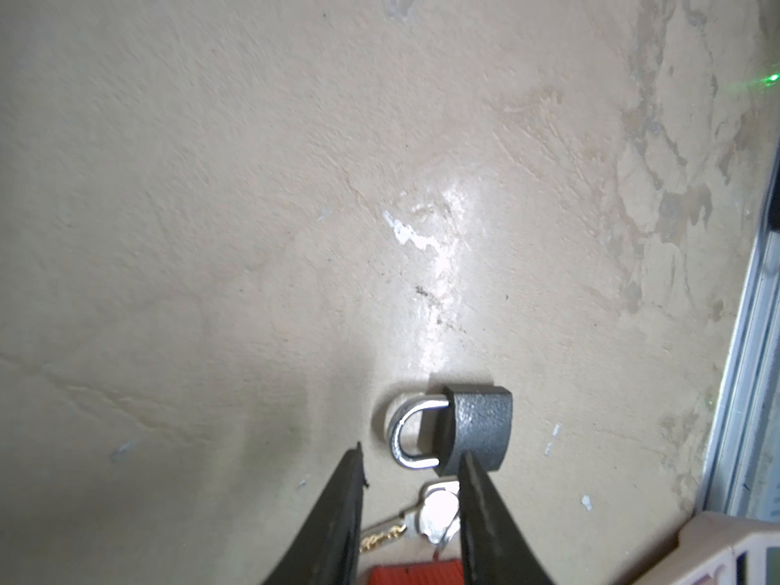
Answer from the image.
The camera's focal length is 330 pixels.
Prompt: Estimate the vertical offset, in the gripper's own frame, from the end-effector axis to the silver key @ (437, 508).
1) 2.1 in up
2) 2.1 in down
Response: 2

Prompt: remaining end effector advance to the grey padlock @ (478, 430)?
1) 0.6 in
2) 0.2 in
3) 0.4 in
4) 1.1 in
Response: 4

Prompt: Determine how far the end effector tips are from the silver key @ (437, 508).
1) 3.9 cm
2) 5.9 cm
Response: 2

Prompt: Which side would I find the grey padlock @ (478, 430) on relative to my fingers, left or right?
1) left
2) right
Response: 2

